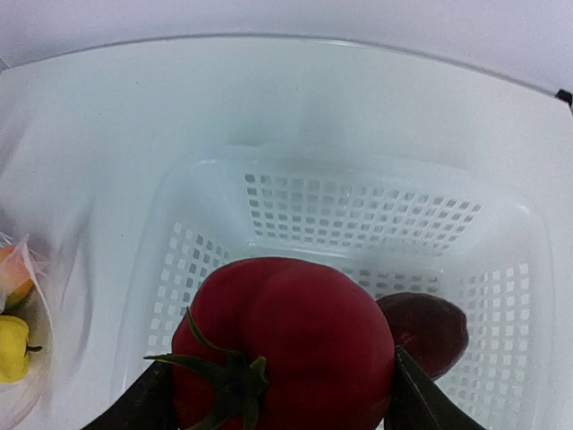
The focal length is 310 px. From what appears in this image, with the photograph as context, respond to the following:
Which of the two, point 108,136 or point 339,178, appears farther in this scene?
point 108,136

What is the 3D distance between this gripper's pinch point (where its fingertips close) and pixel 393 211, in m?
0.147

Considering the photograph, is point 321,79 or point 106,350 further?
point 321,79

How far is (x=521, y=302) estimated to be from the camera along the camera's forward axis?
0.527ft

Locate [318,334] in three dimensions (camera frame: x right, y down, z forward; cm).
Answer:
(0.9, 2.9, 7.0)

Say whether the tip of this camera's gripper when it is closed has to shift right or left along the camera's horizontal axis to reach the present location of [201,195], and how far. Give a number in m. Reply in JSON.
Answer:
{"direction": "left", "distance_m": 0.053}

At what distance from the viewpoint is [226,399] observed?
63 mm

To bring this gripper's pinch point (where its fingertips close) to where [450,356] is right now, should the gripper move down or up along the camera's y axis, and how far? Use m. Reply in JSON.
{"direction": "down", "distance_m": 0.052}

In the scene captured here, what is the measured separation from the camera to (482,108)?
12.84 inches

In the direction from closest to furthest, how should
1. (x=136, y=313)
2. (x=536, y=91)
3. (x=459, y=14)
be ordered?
(x=136, y=313)
(x=459, y=14)
(x=536, y=91)

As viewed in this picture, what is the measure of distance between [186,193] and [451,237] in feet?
0.648

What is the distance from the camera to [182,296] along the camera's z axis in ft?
0.669

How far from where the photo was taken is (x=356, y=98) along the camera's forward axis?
338 millimetres

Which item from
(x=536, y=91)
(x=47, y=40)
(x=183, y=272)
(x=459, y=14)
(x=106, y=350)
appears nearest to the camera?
(x=183, y=272)

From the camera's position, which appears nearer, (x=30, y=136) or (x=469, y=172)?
(x=469, y=172)

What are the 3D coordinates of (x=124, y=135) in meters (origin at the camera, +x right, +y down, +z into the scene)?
(-0.195, -0.101, 0.345)

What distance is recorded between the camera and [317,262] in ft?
0.896

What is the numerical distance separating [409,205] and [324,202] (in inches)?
2.33

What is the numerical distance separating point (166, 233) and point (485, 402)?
0.260m

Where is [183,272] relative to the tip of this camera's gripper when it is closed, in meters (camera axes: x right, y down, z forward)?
(-0.067, -0.012, 0.113)

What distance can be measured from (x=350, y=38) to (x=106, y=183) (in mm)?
371

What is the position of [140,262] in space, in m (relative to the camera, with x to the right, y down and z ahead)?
(-0.089, 0.029, 0.180)

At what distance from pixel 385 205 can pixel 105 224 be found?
28.4 cm

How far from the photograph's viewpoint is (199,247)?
0.221 meters

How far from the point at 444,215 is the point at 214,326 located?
0.183 meters

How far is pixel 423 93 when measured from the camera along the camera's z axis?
0.338m

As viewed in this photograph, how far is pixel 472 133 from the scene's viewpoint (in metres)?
0.313
